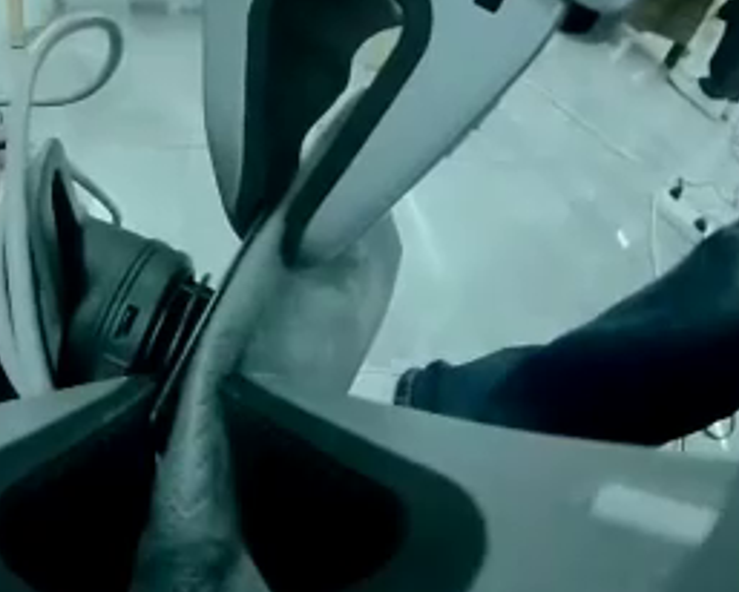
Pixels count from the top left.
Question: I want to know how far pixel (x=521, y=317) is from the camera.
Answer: Measured from the camera, pixel (x=521, y=317) is 75.9 cm away.

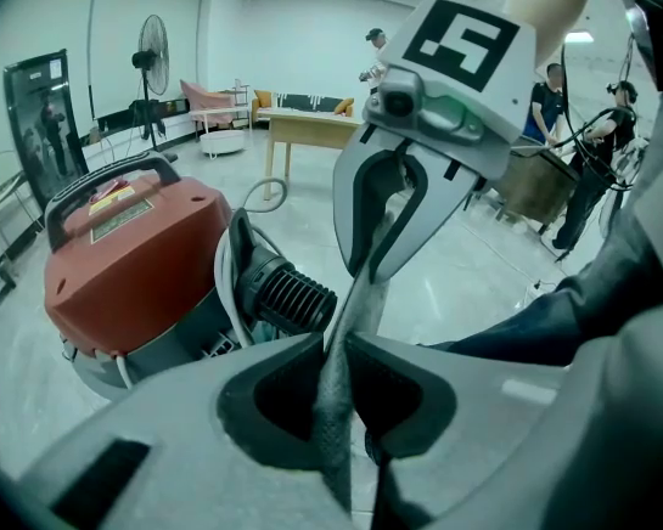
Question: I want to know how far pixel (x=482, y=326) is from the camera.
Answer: Measured from the camera, pixel (x=482, y=326) is 58.8 cm away.

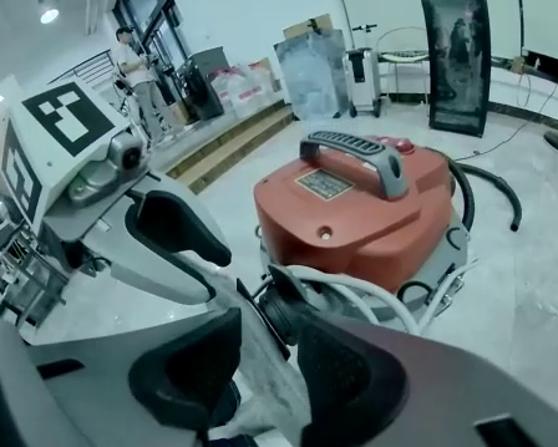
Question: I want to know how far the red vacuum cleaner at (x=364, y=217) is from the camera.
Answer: Measured from the camera, the red vacuum cleaner at (x=364, y=217) is 15.9 cm away.

